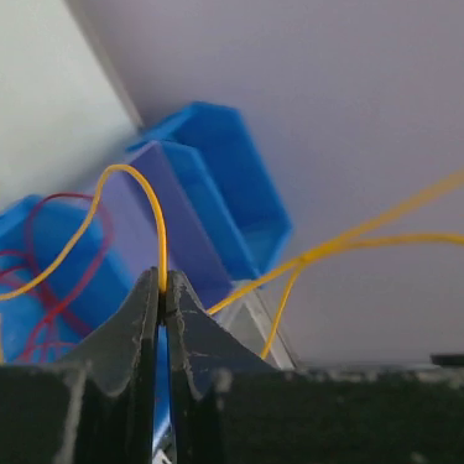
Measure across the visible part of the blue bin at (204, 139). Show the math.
Physical size ≈ 24.2 cm
Opposite edges: (172, 115), (280, 250)
Size in the image = √((280 - 172)² + (250 - 115)²) = 173 px
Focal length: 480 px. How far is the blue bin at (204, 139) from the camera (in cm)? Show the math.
Distance from the camera = focal length × physical size / size in the image = 480 × 24.2 / 173 = 67.1 cm
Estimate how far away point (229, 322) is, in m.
0.74
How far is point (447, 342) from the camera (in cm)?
71.8
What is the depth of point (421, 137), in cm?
59.0
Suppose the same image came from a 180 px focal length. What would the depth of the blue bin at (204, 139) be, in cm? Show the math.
Distance from the camera = focal length × physical size / size in the image = 180 × 24.2 / 173 = 25.2 cm
